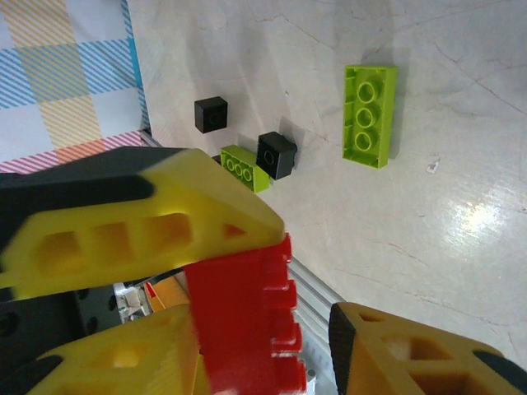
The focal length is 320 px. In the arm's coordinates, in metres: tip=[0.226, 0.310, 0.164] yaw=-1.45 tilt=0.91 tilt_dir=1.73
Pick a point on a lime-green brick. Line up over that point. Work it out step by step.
Lime-green brick: at (370, 84)
Spot straight below the gripper: (264, 320)
Error right in the image ≈ -0.071 m (measured in the arm's xy plane; from this camera angle, the point appears right of the landing spot)
Error up in the image ≈ 0.042 m
Image right, in the arm's axes = (cos(yaw), sin(yaw)) = (cos(-1.45), sin(-1.45)) = (0.121, -0.993)
Image up, in the arm's axes = (-sin(yaw), cos(yaw)) = (0.993, 0.121)
Move = error right × image right + error up × image up = -0.071 × (0.121, -0.993) + 0.042 × (0.993, 0.121) = (0.033, 0.076) m
Goal = tip + move = (0.226, 0.310) + (0.033, 0.076) = (0.259, 0.386) m
Distance to move = √(0.033² + 0.076²) = 0.083 m
Lined up before the move (within 0.02 m)? 0.083 ≥ 0.02, so no
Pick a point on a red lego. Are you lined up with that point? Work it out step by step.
Red lego: at (242, 292)
Spot straight below the gripper: (264, 320)
Error right in the image ≈ 0.002 m
Error up in the image ≈ 0.017 m
Image right, in the arm's axes = (cos(yaw), sin(yaw)) = (cos(-1.45), sin(-1.45)) = (0.121, -0.993)
Image up, in the arm's axes = (-sin(yaw), cos(yaw)) = (0.993, 0.121)
Move = error right × image right + error up × image up = 0.002 × (0.121, -0.993) + 0.017 × (0.993, 0.121) = (0.017, 0.000) m
Goal = tip + move = (0.226, 0.310) + (0.017, 0.000) = (0.243, 0.310) m
Distance to move = √(0.017² + 0.000²) = 0.017 m
Lined up (within 0.02 m)? 0.017 < 0.02, so yes
